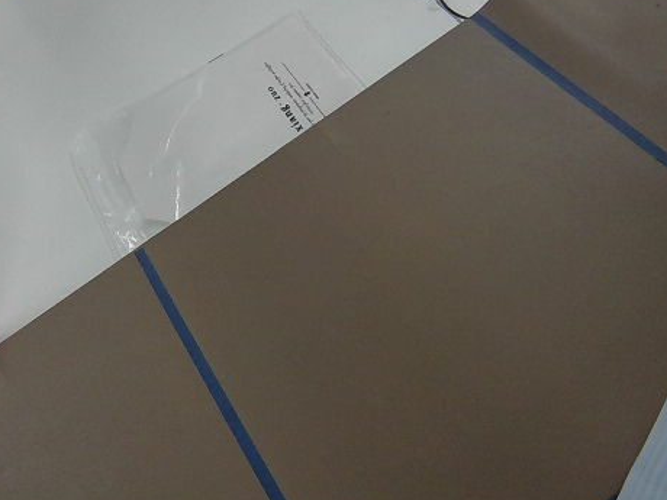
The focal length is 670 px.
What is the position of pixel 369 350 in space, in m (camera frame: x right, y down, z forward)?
(0.028, 0.078, 0.536)

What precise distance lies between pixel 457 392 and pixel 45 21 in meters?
0.837

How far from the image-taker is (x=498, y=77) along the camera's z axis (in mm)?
624

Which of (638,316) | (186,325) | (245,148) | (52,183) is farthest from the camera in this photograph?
(52,183)

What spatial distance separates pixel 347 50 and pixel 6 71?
19.98 inches

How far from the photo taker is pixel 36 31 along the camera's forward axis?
0.974 m

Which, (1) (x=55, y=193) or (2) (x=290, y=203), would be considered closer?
(2) (x=290, y=203)

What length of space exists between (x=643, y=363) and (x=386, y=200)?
9.28 inches

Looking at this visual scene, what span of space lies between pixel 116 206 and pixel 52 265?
99 millimetres

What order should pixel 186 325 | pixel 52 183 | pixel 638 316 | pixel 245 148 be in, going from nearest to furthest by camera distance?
1. pixel 638 316
2. pixel 186 325
3. pixel 245 148
4. pixel 52 183

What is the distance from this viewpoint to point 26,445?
56.5 cm

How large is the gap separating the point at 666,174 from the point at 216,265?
381mm

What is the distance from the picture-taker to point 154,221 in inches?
30.17

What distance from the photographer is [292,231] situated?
1.970ft

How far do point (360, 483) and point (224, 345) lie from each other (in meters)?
0.158

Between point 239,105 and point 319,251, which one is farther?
point 239,105

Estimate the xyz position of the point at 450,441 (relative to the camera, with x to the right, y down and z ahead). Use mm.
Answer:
(83, 136, 492)

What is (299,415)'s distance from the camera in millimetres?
525

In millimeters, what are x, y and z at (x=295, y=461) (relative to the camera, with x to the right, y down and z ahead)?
(-29, 157, 510)

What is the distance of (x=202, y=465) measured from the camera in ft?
1.719

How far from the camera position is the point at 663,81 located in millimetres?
583

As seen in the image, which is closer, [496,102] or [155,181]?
[496,102]

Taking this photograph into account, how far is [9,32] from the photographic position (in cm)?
99.0
